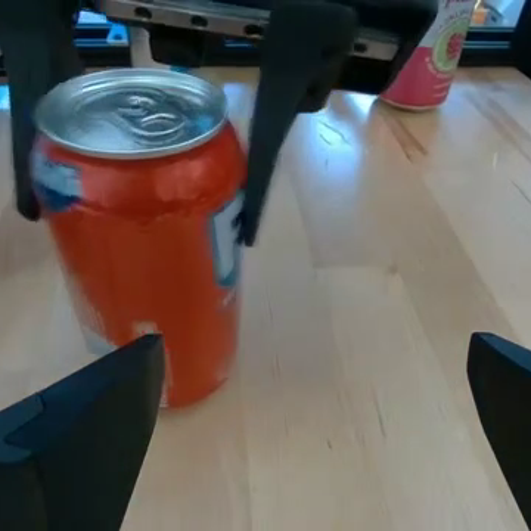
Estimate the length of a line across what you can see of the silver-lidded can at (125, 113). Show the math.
Actual span ≈ 5.4 cm
Opposite edges: (36, 113), (226, 113)
Span in the image = 226 - 36 = 190 px
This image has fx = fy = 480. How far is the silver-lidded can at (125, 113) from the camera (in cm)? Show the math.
Distance = focal length * actual span / span in the image = 480 * 5.4 / 190 = 13.6 cm
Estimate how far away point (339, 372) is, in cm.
22.0
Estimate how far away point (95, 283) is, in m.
0.15
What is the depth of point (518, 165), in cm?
36.4
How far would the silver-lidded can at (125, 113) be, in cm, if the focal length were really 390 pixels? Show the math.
Distance = focal length * actual span / span in the image = 390 * 5.4 / 190 = 11.1 cm
